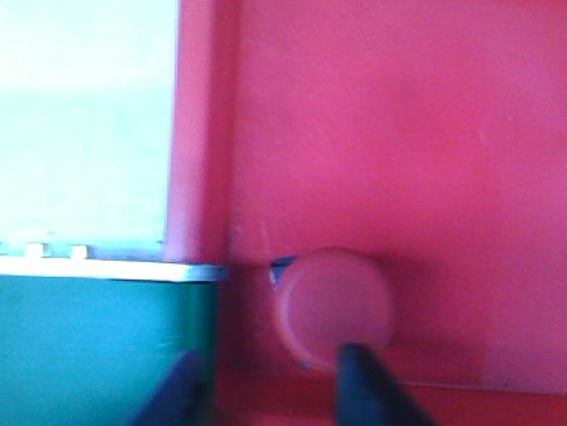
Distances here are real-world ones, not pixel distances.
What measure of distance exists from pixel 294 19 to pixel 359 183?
0.248 ft

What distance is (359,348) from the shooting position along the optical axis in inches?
7.63

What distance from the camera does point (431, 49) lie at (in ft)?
0.950

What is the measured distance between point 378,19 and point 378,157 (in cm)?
6.0

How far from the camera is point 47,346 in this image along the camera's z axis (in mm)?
200

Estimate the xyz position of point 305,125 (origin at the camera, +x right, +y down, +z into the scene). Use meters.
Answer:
(0.009, -0.037, 0.283)

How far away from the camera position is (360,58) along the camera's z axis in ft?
0.942

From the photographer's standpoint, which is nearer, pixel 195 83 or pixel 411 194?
pixel 195 83

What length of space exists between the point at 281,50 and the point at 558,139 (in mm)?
126

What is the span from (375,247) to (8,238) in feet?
0.501

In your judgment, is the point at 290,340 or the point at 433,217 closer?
the point at 290,340

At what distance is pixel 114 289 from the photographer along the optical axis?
0.203m

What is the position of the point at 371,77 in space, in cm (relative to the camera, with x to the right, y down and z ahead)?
(3.8, -5.8, 28.7)

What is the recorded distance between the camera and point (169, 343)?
0.672 ft

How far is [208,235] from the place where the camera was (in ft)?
0.837

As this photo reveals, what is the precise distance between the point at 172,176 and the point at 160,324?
2.48 inches

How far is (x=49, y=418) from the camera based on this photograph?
19.9cm

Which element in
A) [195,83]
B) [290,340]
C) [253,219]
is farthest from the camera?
[253,219]

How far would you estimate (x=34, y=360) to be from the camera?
0.199 m

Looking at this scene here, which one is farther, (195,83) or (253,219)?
(253,219)

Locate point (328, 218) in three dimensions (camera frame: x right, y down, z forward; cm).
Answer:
(1.9, 0.2, 28.1)

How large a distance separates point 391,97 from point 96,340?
161mm

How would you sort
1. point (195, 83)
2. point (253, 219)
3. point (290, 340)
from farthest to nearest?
point (253, 219) > point (195, 83) > point (290, 340)
